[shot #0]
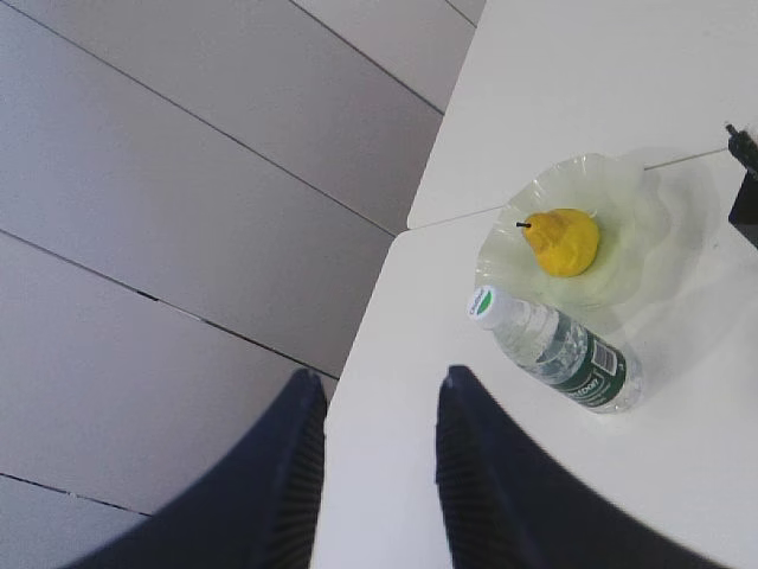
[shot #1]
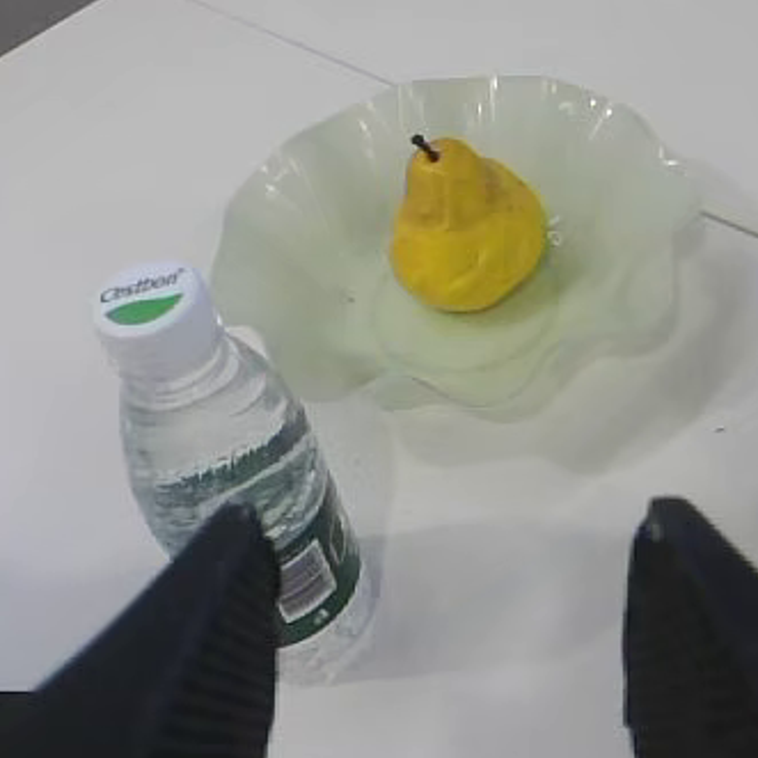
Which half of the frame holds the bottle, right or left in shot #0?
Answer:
right
